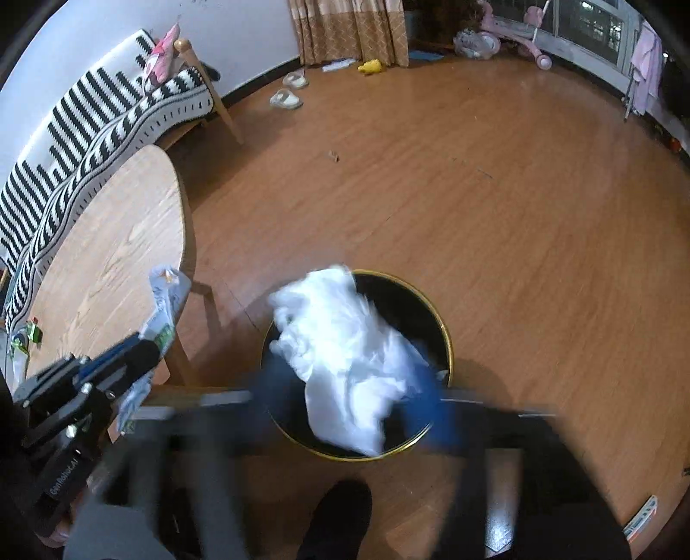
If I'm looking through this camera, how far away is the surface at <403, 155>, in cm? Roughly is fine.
80

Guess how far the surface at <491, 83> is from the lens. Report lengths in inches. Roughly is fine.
39

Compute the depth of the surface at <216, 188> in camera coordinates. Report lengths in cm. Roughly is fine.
94

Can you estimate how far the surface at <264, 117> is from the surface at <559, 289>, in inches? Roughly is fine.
58

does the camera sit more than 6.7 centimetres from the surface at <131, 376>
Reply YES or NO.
YES

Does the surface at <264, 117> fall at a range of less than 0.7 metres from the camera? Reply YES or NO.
NO

